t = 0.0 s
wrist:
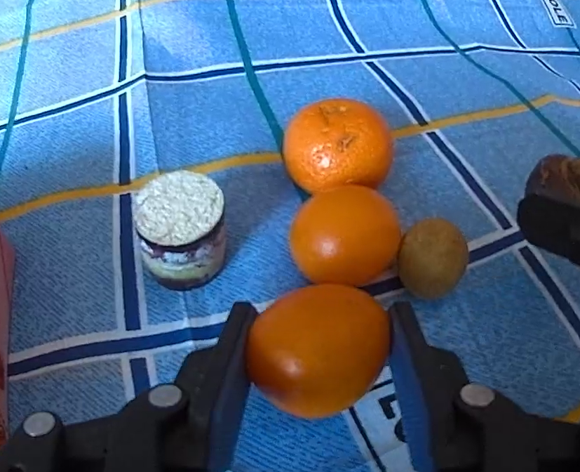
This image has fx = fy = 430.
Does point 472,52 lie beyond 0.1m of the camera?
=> Yep
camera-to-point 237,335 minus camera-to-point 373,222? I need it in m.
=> About -0.04m
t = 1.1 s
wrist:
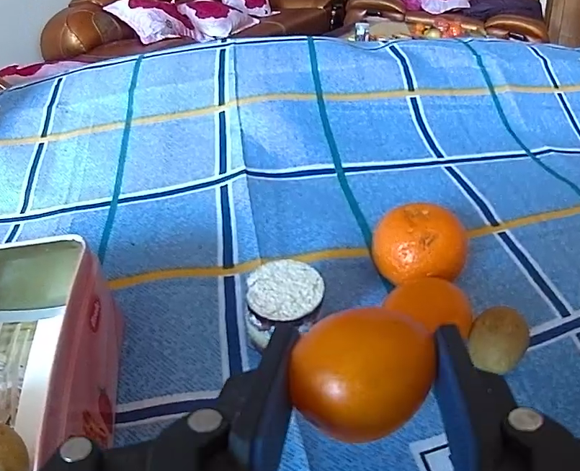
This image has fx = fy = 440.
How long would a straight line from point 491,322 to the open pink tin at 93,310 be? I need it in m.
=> About 0.16m
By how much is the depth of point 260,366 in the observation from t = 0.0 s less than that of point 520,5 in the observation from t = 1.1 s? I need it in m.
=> 2.62m
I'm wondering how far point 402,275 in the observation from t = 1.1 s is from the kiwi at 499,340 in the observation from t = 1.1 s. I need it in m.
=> About 0.05m
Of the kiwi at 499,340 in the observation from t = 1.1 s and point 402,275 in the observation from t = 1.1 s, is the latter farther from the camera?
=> Yep
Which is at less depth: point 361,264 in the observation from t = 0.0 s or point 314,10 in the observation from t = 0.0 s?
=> Point 361,264 in the observation from t = 0.0 s
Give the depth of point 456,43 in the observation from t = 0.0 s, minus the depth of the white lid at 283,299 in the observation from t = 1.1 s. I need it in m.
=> 0.11m
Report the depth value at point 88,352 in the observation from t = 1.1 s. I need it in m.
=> About 0.15m
